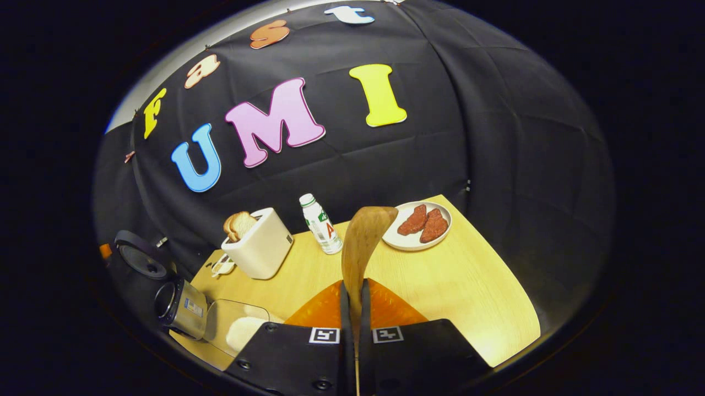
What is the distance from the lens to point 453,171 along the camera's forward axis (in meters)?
0.72

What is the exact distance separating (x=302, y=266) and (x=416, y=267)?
1.028 feet

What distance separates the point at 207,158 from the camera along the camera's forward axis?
1.923 ft

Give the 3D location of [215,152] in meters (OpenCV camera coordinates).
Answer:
(-0.607, -0.252, 0.582)

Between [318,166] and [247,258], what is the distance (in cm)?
44.4

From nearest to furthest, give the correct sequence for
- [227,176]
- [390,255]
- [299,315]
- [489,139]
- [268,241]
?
[299,315], [390,255], [268,241], [489,139], [227,176]

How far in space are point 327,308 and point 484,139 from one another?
0.84 m

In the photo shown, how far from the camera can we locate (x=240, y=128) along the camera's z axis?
0.56 m

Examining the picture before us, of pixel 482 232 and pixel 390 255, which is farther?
pixel 482 232

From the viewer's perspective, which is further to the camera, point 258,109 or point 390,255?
point 258,109

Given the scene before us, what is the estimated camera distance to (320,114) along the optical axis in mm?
573

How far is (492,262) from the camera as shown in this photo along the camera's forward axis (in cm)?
26.4

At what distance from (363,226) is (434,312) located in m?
0.27

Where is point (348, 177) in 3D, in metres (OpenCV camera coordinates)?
(-0.019, -0.110, 0.686)

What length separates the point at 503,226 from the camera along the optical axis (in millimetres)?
605

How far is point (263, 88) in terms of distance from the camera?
497 mm

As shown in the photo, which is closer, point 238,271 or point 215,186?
point 238,271

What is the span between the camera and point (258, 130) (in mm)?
571

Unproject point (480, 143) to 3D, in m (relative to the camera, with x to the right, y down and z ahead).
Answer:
(0.557, -0.291, 0.595)

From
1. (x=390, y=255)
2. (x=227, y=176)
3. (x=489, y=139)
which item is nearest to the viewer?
(x=390, y=255)

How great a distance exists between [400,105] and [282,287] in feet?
2.63

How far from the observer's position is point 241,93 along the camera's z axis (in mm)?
488

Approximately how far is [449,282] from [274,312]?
1.309ft
